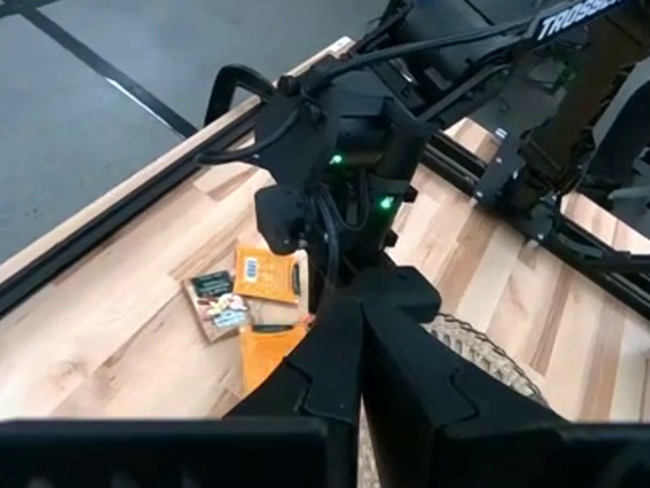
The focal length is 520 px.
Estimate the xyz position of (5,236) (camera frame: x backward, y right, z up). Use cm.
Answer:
(-138.7, -87.0, 2.0)

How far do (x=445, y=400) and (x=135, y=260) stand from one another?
51.8cm

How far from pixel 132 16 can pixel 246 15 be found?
1.762 ft

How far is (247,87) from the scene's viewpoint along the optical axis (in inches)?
28.63

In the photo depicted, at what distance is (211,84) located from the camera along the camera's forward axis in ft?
6.697

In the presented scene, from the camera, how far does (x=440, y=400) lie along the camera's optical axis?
0.212ft

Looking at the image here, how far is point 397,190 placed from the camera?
377mm

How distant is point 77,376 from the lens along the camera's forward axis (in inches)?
17.72

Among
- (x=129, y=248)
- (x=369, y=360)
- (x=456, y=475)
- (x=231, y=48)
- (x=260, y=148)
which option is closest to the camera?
(x=456, y=475)

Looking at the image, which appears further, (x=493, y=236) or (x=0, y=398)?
(x=493, y=236)

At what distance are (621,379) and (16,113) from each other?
5.859 ft

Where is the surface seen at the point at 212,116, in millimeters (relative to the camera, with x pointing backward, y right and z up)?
(-781, -171, 194)

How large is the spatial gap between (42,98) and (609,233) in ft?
5.653

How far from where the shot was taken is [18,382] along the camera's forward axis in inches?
16.95

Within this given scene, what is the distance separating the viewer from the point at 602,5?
1.221ft

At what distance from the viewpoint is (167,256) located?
553 millimetres

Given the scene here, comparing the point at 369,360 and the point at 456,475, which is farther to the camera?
the point at 369,360

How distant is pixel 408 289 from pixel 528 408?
30.5 cm

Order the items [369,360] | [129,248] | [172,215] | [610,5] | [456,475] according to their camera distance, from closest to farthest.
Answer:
[456,475] → [369,360] → [610,5] → [129,248] → [172,215]

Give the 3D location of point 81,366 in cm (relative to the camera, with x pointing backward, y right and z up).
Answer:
(-45.6, -21.6, -10.8)

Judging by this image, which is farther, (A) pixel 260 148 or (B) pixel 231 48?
(B) pixel 231 48

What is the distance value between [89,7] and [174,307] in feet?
6.638

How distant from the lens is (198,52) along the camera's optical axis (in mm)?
2136
